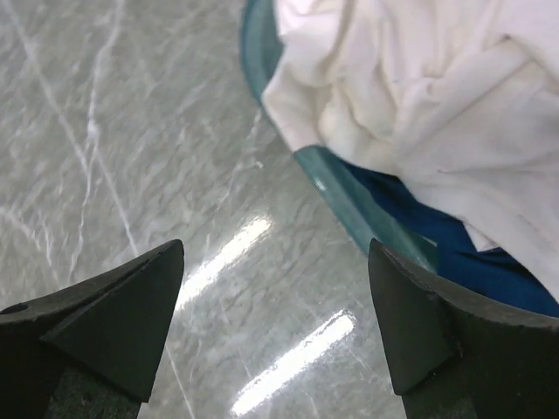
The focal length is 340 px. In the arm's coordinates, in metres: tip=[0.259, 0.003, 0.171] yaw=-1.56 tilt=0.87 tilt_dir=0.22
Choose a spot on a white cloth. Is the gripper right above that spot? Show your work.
White cloth: at (433, 93)
Where the gripper would land: (326, 223)
Gap right in the picture ≈ 0.073 m
Gap up in the picture ≈ 0.078 m
Picture right, in the arm's axes = (cos(yaw), sin(yaw)) = (cos(-1.56), sin(-1.56)) = (0.011, -1.000)
Picture up, in the arm's axes = (-sin(yaw), cos(yaw)) = (1.000, 0.011)
Move = gap right · picture right + gap up · picture up = 0.073 · (0.011, -1.000) + 0.078 · (1.000, 0.011) = (0.079, -0.072) m
Target = tip + move = (0.259, 0.003) + (0.079, -0.072) = (0.338, -0.069) m
Distance to move = √(0.079² + (-0.072)²) = 0.107 m
Lined up (within 0.02 m)? 0.107 ≥ 0.02, so no
